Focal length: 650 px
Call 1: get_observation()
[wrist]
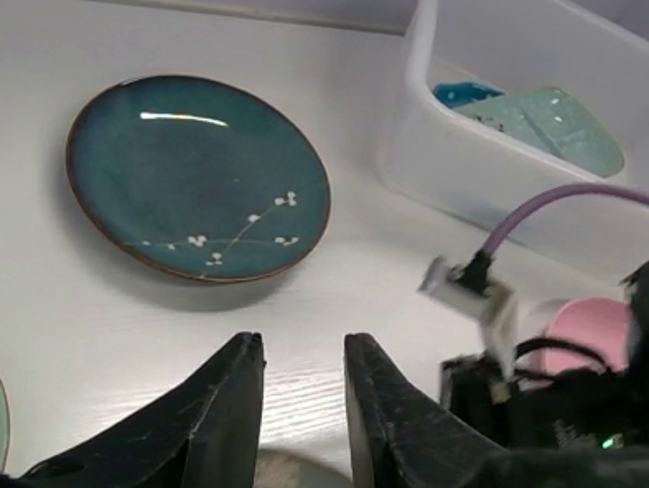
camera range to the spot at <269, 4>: 726 millimeters.
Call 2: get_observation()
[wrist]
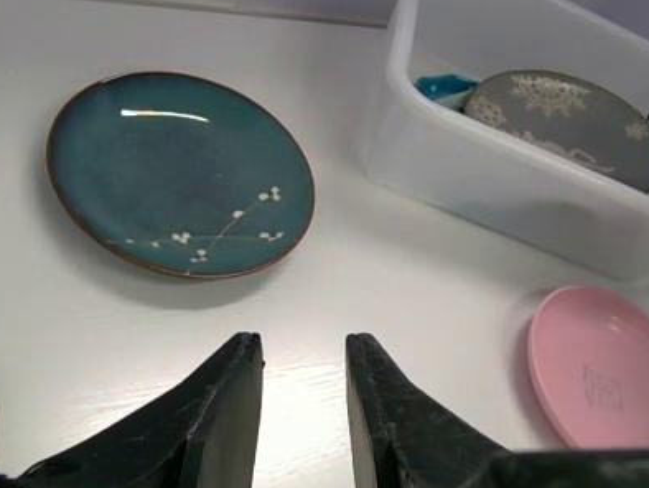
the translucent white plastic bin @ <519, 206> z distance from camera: 606 millimeters.
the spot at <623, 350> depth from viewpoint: 615 millimeters.
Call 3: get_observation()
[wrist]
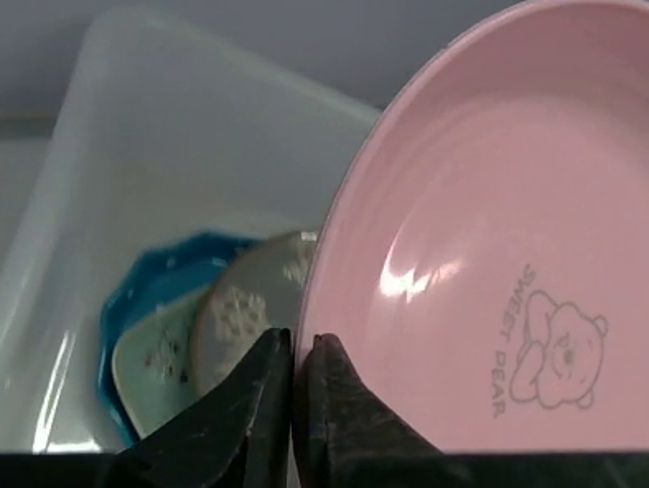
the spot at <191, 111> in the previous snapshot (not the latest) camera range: 568 millimeters.
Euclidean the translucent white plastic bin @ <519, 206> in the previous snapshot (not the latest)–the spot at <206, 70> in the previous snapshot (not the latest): 327 millimeters.
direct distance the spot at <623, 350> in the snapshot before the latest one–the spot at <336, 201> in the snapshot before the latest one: 312 millimeters.
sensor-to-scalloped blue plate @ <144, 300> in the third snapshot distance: 412 millimeters.
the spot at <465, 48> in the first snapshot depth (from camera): 769 millimeters.
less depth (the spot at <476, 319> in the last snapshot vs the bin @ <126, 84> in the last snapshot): The spot at <476, 319> in the last snapshot.
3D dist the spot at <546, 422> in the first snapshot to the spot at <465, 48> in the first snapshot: 557 millimeters.
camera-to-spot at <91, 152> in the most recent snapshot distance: 373 millimeters.
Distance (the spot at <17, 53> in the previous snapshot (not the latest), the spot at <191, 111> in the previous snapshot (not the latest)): 154 millimeters.
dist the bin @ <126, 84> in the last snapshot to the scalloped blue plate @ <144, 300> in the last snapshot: 135 millimeters.
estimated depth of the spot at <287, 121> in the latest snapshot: 450 millimeters.
